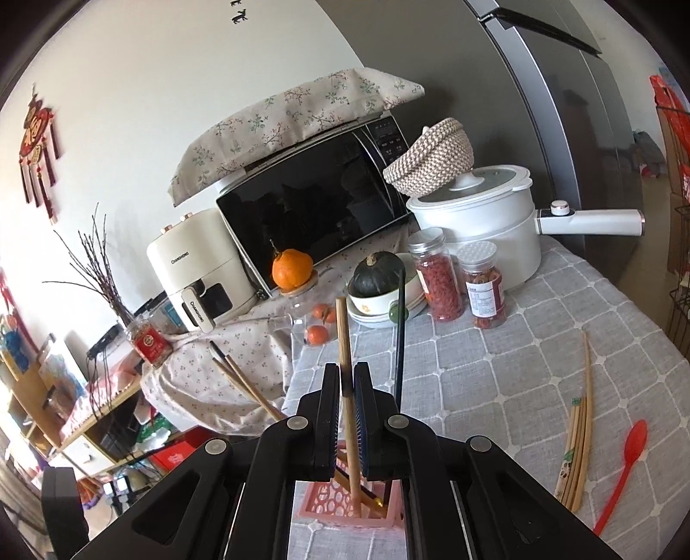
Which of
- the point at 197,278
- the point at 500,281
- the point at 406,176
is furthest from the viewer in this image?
the point at 197,278

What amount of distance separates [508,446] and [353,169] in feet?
1.883

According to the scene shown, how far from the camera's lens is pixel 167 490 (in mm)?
42

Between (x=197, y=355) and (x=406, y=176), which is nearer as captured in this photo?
(x=406, y=176)

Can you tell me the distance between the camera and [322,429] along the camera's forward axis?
2.94 inches

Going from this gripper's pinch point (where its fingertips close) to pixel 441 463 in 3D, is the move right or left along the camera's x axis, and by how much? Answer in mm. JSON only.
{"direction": "right", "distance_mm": 23}

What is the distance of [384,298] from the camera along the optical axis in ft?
1.422

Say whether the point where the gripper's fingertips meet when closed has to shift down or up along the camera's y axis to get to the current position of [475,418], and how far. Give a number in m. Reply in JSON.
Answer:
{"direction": "down", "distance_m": 0.096}

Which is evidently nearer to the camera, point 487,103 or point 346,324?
point 346,324

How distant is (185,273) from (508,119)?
826 mm

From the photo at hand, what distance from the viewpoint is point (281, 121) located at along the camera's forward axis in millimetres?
435

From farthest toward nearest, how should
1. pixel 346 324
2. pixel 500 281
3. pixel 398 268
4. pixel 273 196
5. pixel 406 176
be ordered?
pixel 273 196
pixel 398 268
pixel 406 176
pixel 500 281
pixel 346 324

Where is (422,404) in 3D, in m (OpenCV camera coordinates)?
(0.096, 0.129, 0.313)

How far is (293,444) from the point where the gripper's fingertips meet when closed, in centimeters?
6.4

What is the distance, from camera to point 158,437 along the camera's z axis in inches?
24.73

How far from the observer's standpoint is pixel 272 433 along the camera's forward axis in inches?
2.73

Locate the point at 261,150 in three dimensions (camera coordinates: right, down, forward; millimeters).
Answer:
(-170, -305, 448)

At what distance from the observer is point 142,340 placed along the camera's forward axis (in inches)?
22.72

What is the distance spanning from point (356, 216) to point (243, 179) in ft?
0.869

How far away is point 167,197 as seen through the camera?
27.11 inches

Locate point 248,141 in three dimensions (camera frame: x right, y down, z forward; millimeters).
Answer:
(-198, -325, 436)

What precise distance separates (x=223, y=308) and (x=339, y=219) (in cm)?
35.4

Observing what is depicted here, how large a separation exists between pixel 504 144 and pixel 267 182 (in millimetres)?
544

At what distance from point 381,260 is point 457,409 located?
290 millimetres

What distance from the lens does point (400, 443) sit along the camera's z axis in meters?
0.068

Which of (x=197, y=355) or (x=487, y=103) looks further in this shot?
(x=197, y=355)

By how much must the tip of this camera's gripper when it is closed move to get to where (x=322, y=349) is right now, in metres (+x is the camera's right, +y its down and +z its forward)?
(-0.049, 0.055, 0.386)
